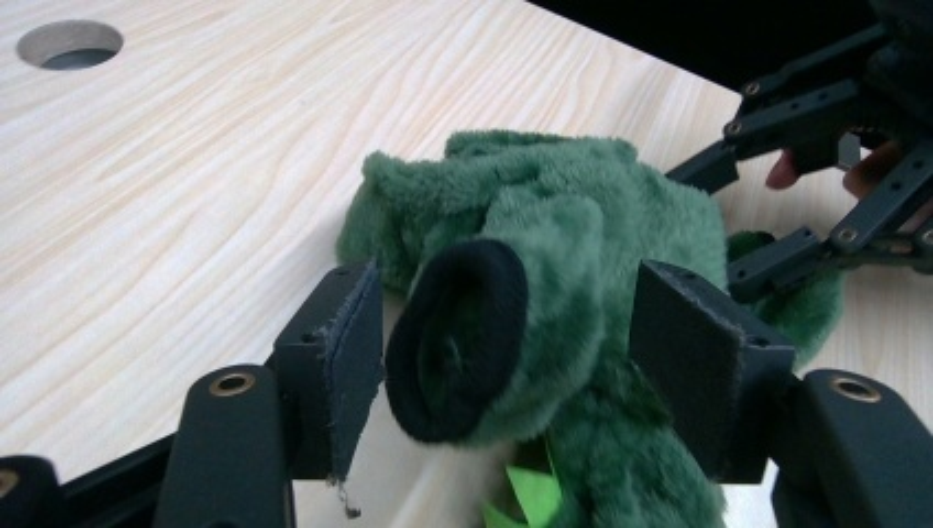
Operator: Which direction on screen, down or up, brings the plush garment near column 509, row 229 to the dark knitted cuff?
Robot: down
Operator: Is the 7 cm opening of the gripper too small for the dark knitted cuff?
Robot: no
